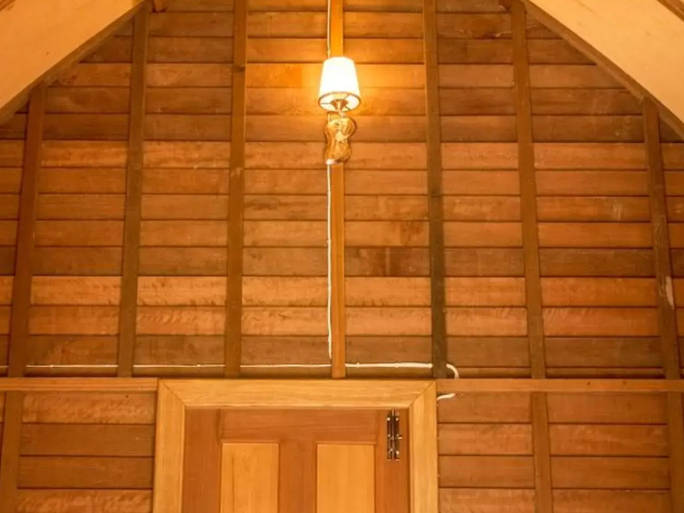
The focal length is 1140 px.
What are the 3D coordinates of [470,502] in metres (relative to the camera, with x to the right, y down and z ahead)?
(0.46, 0.88, 4.04)

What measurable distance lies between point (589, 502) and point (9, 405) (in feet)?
7.02

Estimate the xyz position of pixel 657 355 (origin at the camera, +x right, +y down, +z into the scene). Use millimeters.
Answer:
(1188, 373, 4275)

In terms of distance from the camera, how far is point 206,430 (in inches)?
161

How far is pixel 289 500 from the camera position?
4.03m

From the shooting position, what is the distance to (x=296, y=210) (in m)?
4.41

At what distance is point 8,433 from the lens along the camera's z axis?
13.4ft

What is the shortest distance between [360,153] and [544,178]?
0.73 meters

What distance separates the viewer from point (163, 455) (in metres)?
4.05

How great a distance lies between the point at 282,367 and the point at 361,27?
146 centimetres

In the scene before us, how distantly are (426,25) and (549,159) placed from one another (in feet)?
2.46

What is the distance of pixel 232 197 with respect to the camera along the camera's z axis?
14.5 ft

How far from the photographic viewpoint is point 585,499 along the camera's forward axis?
4.06 m

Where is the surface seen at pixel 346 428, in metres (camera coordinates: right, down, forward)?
(0.02, 0.63, 4.11)

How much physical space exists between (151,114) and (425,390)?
1.55m

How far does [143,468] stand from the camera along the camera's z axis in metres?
4.06

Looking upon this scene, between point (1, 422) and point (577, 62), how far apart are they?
2.66m

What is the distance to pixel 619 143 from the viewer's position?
15.0 feet
